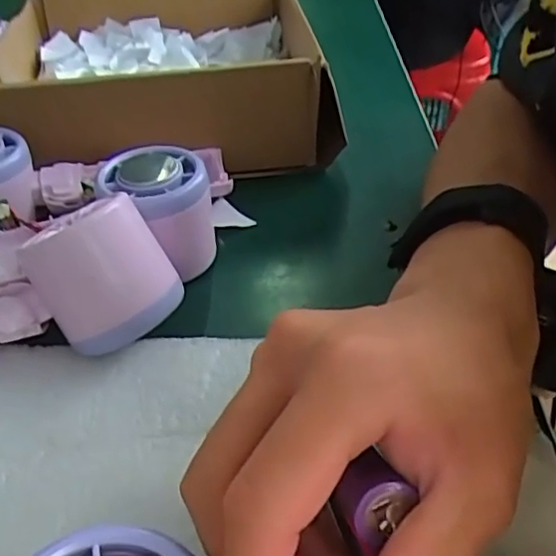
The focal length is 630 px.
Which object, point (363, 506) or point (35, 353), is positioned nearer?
point (363, 506)

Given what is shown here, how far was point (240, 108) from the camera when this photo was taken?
14.91 inches

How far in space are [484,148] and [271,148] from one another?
14.1 centimetres

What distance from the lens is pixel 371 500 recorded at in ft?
0.524

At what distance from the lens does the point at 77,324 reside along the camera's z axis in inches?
10.62

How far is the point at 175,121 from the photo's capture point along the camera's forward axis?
0.378 m

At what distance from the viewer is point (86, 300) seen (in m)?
0.266

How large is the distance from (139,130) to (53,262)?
153mm

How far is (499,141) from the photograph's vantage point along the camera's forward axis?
300mm

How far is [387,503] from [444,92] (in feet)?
4.396

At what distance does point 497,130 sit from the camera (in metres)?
0.308

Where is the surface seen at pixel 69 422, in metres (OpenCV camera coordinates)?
(-0.084, 0.058, 0.251)

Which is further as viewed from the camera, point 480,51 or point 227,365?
point 480,51

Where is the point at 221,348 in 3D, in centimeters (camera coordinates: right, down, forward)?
(-2.5, 3.1, 27.9)

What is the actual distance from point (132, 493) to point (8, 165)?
200 millimetres

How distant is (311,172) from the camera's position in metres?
0.410

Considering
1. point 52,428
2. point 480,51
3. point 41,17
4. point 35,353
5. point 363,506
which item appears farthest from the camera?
point 480,51

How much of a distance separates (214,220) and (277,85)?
88mm

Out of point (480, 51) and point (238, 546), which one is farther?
point (480, 51)

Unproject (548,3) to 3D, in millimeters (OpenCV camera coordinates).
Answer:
(128, -130, 302)

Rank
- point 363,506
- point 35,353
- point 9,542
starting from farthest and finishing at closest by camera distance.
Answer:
point 35,353, point 9,542, point 363,506

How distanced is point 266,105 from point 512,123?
144 millimetres

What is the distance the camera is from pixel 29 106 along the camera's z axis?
357mm
